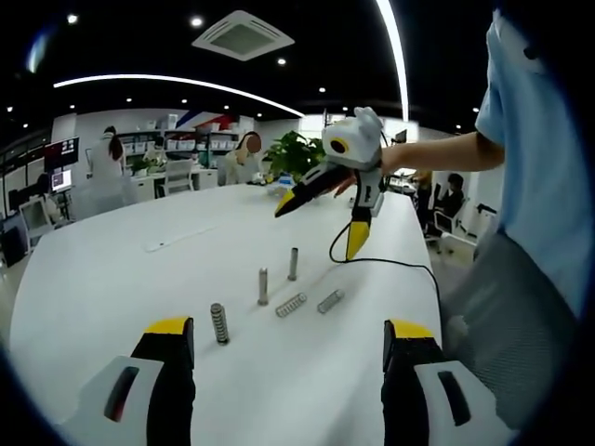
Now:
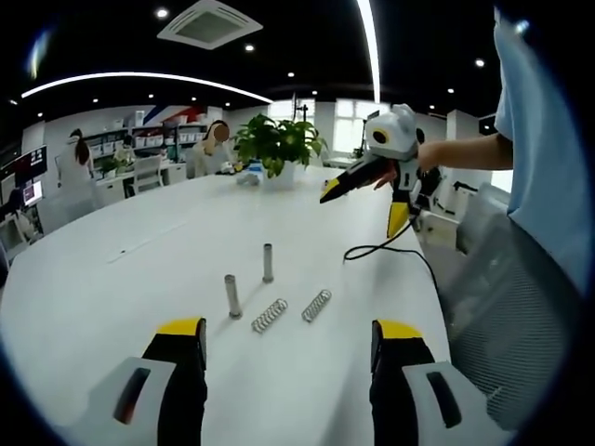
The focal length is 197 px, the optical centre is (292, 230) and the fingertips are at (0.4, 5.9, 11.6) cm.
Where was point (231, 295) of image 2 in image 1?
[262, 285]
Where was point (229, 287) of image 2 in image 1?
[261, 278]
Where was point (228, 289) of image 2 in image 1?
[260, 280]
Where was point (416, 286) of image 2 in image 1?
[420, 296]
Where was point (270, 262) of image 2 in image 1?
[295, 263]
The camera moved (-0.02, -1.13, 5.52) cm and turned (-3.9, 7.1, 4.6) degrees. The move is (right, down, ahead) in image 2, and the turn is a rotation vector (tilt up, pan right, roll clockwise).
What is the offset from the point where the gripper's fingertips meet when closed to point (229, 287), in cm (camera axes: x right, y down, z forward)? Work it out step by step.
In image 1: (261, 278)
Lens distortion: too large to triangulate
Depth by eye ≈ 19.1 cm
Right of the camera ≈ -6.5 cm
Down from the camera ≈ 5.9 cm
From the fingertips = (right, down, depth) - fingertips = (-6.5, 5.9, 19.1) - (0.4, 5.9, 11.6) = (-6.9, 0.0, 7.5) cm
Between the fingers? no
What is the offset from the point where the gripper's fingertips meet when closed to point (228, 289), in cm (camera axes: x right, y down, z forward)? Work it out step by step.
In image 1: (260, 280)
Lens distortion: too large to triangulate
Depth by eye ≈ 19.2 cm
Right of the camera ≈ -6.7 cm
Down from the camera ≈ 6.1 cm
From the fingertips = (right, down, depth) - fingertips = (-6.7, 6.1, 19.2) - (0.4, 5.9, 11.6) = (-7.1, 0.2, 7.6) cm
Between the fingers? no
